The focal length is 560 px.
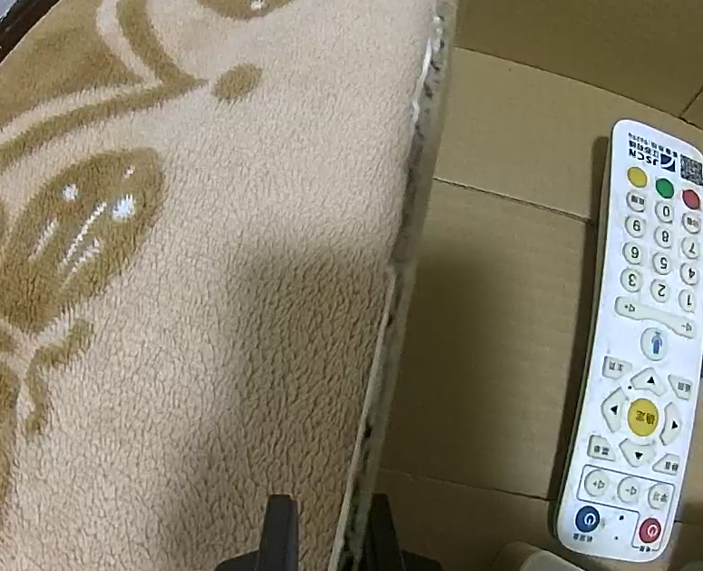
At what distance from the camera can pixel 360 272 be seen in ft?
0.631

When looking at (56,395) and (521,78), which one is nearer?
(56,395)

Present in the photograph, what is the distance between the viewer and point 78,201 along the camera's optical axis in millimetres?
221

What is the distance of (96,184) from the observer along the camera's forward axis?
22.3cm

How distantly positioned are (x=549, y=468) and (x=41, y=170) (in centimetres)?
24.6

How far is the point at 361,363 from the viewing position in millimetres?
179

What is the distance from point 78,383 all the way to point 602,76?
0.773 feet

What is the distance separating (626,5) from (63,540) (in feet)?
0.892

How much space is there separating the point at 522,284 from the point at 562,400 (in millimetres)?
39

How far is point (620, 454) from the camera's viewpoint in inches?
5.73

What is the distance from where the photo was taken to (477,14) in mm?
193

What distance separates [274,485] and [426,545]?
0.050 meters

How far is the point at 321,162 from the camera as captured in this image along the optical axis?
0.212 meters

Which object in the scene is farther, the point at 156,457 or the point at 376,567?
the point at 156,457

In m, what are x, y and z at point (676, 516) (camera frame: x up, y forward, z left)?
(-0.072, 0.152, -0.110)

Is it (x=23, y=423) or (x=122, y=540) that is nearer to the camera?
(x=122, y=540)

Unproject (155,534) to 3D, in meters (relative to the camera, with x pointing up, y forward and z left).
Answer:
(-0.078, 0.159, 0.063)

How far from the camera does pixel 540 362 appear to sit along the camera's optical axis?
167 millimetres

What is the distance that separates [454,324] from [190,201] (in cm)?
11.1

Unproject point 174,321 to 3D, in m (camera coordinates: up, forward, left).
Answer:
(-0.012, 0.190, 0.062)

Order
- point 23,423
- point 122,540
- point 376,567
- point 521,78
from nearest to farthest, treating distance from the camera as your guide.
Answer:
point 376,567, point 122,540, point 23,423, point 521,78

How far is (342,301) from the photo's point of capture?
188mm

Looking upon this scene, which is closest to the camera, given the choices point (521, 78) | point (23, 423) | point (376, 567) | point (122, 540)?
point (376, 567)
